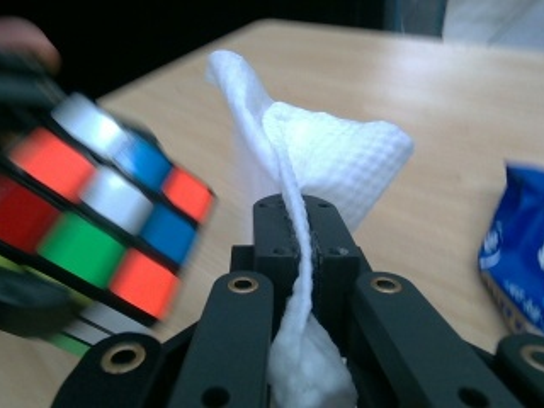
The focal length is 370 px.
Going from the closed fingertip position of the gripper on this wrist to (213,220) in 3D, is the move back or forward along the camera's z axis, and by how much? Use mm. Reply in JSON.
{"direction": "forward", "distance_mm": 162}

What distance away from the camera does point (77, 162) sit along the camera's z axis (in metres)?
0.111

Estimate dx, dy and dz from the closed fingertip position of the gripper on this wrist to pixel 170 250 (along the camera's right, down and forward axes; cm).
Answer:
(-3.7, 0.8, 0.3)

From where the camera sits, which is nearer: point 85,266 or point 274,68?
point 85,266

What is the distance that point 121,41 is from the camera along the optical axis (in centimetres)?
91.3

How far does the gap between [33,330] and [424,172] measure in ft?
0.870

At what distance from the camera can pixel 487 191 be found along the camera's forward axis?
0.848 feet

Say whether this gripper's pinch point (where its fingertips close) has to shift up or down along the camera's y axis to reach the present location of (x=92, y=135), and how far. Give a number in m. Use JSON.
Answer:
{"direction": "up", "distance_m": 0.029}

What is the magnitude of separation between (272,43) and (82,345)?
51.7 centimetres

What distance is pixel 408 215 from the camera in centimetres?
25.3

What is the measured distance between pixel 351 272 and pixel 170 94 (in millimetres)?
432

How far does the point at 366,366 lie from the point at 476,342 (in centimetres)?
15.0

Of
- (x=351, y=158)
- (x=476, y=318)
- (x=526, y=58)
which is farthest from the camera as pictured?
(x=526, y=58)

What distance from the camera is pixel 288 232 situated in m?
0.089

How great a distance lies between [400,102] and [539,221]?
0.647 feet

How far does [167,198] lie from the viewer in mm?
122

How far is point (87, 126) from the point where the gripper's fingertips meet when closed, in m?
0.074

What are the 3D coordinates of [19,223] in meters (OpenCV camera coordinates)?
(-0.066, 0.005, 0.094)

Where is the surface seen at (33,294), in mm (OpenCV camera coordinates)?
(-58, 22, 88)

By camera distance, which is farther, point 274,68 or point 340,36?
point 340,36

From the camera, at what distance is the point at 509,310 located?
182 millimetres

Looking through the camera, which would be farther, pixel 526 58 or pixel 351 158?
pixel 526 58

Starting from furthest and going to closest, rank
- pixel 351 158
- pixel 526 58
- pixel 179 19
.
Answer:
pixel 179 19 → pixel 526 58 → pixel 351 158

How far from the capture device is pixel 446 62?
0.416m

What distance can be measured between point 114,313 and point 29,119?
0.080 m

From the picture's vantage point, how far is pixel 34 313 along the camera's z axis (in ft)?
0.291

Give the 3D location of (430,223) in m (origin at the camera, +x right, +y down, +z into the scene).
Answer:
(0.103, 0.013, 0.244)
